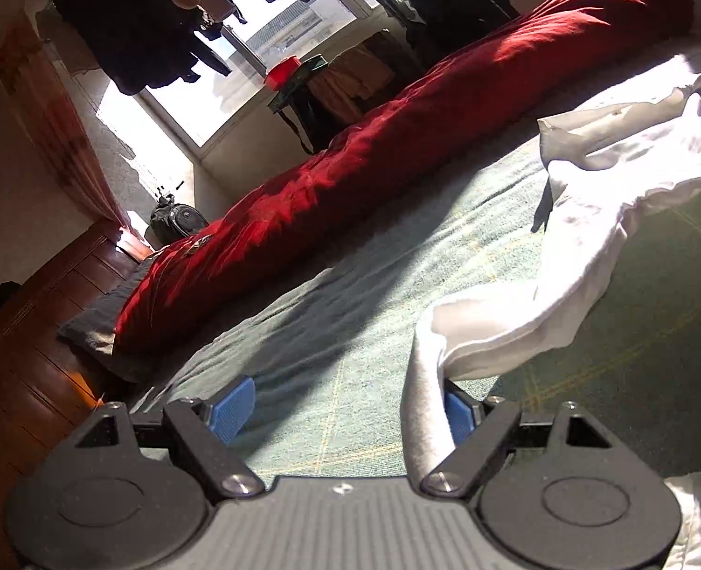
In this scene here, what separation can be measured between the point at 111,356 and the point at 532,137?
1.188m

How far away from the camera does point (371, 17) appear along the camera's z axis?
1.735 m

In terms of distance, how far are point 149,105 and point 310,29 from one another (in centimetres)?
135.7

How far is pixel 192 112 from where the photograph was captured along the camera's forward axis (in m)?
2.175

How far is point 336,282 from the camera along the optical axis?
47.4 cm

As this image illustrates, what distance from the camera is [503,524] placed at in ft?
0.154

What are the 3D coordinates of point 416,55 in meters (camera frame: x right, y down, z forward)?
(0.365, -1.249, 1.572)

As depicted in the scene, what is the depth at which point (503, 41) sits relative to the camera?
19.34 inches

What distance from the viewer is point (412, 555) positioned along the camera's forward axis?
0.043 metres

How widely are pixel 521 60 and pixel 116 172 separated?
2.007 metres

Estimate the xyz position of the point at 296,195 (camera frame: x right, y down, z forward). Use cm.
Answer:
(-10.5, -17.7, 66.9)

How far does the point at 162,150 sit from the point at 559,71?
2.403 meters

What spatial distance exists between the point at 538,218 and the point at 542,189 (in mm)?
48

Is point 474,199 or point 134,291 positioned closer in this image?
point 474,199

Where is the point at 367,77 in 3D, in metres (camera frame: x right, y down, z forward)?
(0.087, -0.989, 1.444)

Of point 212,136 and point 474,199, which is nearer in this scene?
point 474,199

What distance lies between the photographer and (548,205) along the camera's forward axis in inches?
10.97

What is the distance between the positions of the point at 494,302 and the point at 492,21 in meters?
1.444

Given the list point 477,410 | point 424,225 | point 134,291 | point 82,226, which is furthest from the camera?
point 82,226

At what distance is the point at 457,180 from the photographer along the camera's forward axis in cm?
45.3

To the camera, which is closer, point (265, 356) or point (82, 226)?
point (265, 356)

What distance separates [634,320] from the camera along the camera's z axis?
0.485 ft

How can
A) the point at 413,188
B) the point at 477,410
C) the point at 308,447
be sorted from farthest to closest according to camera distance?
1. the point at 413,188
2. the point at 308,447
3. the point at 477,410
